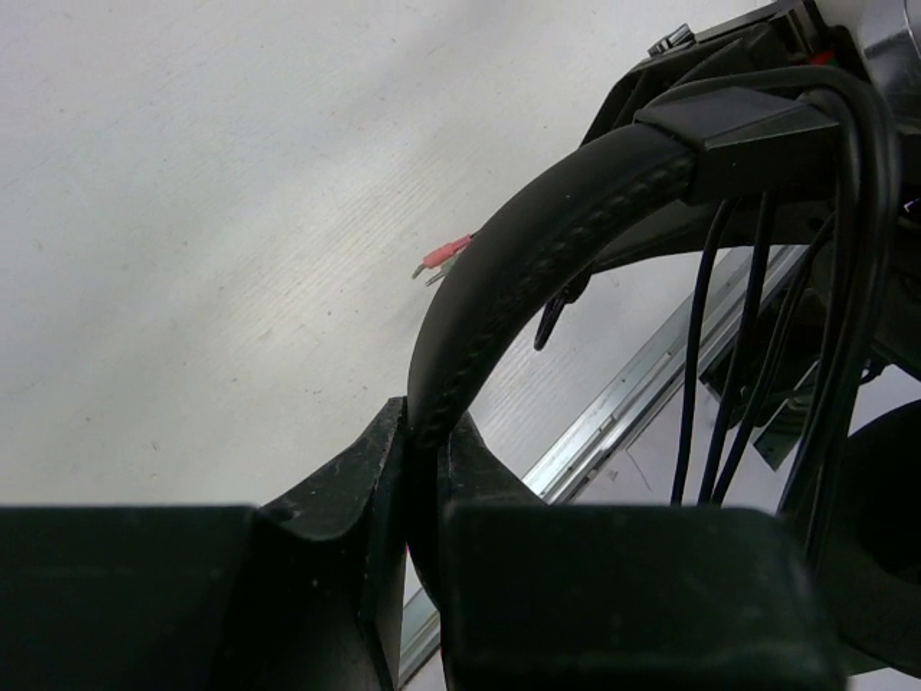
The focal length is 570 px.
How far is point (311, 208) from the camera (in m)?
0.408
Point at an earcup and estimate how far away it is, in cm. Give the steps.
Pixel: (871, 557)
Edge pixels: (869, 425), (869, 654)
Span in the image = 654 - 425 = 229 px
Physical span ~ 6.0 cm
Distance = focal length * physical span / span in the image = 570 * 6.0 / 229 = 14.9 cm
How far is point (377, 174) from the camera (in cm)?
42.2
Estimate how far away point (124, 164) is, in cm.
37.9
